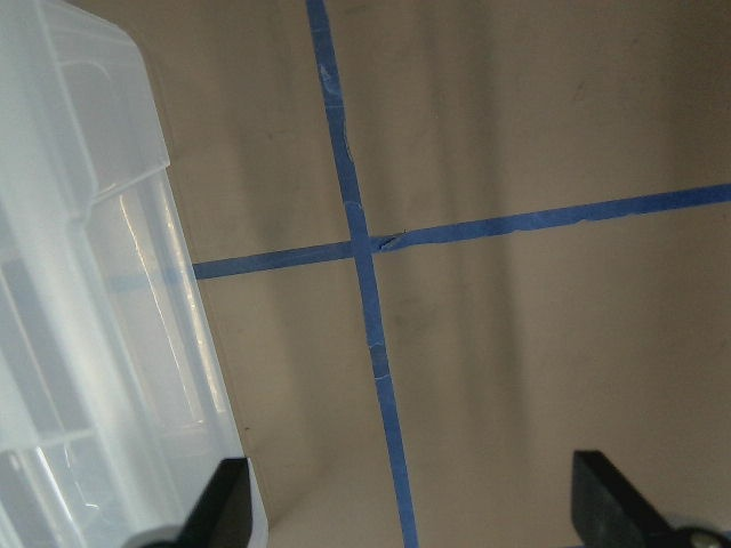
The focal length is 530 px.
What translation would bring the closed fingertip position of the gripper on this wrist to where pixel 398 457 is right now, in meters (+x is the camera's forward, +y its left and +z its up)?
(0.186, -0.008, -0.062)

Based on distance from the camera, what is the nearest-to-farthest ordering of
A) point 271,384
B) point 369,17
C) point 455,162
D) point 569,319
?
point 369,17
point 455,162
point 569,319
point 271,384

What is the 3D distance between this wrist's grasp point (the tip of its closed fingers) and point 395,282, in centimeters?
15.5

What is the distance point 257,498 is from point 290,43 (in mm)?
283

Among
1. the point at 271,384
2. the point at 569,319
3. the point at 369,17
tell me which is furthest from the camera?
the point at 271,384

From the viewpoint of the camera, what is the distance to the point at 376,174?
0.29 m

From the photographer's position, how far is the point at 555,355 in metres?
0.32

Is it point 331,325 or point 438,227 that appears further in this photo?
point 331,325

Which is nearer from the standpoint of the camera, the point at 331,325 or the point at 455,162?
the point at 455,162

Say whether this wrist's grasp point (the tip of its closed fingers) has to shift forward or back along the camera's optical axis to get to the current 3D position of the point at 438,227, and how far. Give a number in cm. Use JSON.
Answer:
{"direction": "forward", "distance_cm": 13.4}

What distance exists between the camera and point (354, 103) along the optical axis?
0.27 meters

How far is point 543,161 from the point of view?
0.920 feet

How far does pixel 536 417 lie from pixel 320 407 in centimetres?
13.5

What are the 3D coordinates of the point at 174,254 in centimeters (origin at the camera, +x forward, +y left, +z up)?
(29.9, 10.9, 1.1)

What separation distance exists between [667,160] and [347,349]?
8.03 inches

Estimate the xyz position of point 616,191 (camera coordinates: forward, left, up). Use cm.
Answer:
(28.4, -13.3, 4.4)

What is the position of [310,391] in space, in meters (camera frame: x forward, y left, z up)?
(0.331, 0.036, -0.073)

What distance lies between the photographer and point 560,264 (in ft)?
0.98

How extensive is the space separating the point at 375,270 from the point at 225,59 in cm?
13.5

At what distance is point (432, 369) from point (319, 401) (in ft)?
0.24

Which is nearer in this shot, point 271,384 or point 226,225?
point 226,225

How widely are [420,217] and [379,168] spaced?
0.04 metres

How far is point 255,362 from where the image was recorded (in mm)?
326

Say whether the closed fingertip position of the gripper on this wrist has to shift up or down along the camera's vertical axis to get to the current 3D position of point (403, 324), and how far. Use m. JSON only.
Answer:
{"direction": "up", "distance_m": 0.028}

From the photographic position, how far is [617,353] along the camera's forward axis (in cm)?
31.6

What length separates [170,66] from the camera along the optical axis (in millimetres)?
270

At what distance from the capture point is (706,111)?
0.883 feet
